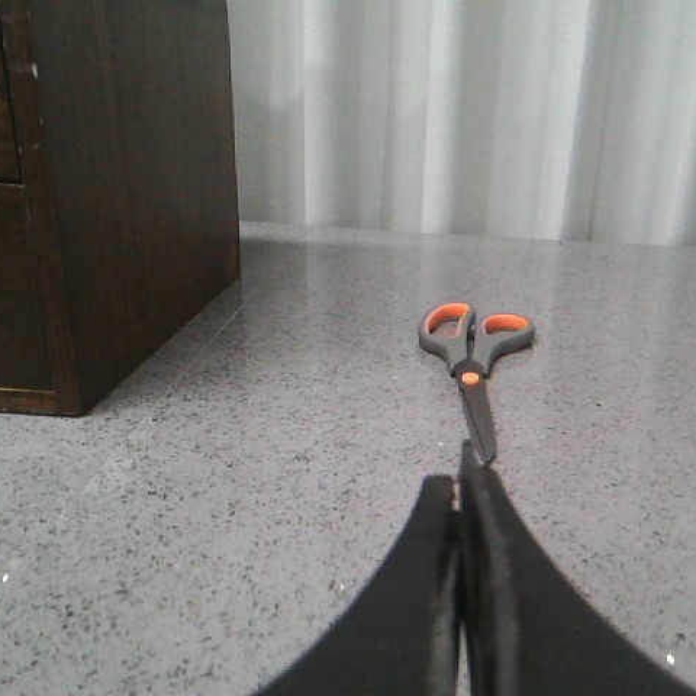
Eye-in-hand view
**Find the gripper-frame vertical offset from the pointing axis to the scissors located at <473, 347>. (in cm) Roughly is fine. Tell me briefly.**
Move the gripper 10 cm down.

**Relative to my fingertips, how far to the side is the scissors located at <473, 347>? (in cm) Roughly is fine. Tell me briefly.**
Probably 1 cm to the right.

